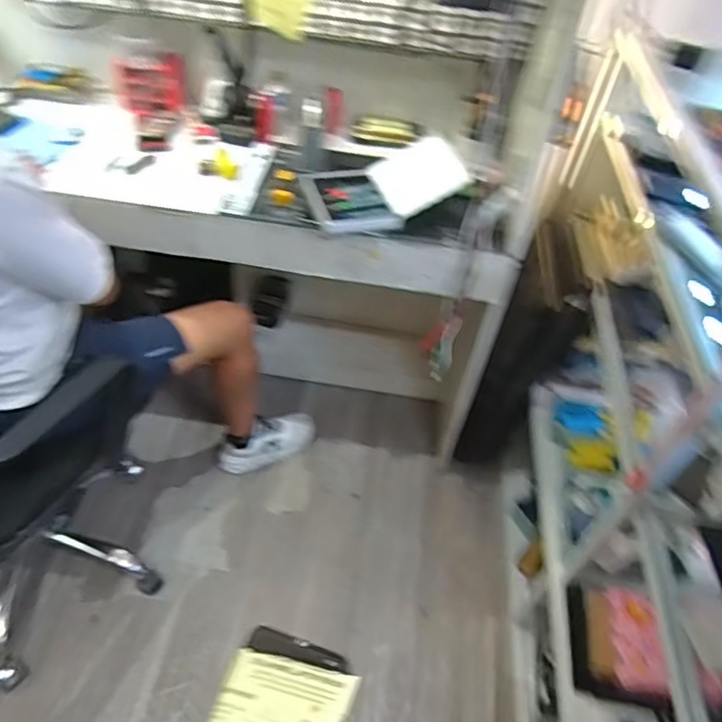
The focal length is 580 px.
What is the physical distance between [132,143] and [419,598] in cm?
127.3

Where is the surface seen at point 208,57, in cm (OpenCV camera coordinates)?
(-33.6, -67.0, 128.1)

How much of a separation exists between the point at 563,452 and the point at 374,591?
0.581 meters

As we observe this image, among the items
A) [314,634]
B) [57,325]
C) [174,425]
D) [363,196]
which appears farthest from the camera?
[174,425]

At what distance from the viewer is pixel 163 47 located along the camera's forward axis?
1.292m

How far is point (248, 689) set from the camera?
14.42 inches

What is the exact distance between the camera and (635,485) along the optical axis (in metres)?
0.988

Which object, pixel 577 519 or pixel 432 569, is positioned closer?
pixel 577 519

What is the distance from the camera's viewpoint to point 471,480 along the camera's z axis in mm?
1629

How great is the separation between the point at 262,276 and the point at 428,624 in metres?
1.070

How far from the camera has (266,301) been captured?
1.790 meters

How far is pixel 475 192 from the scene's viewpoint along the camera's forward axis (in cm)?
109.4

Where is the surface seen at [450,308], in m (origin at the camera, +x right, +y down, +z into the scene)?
(0.188, -0.110, 1.217)

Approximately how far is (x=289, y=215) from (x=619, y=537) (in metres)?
0.894

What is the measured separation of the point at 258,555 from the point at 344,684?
3.851ft

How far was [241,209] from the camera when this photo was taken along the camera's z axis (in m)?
1.173

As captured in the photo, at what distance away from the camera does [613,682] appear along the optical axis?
1.036m

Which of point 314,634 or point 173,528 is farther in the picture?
point 173,528

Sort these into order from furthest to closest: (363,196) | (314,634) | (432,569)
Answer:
(432,569), (314,634), (363,196)

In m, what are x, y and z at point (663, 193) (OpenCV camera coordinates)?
(0.575, -0.317, 1.103)

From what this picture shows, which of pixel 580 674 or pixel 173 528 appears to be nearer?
pixel 580 674

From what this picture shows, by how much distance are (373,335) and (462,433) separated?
46.7 centimetres

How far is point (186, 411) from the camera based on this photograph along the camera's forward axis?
178.9 cm
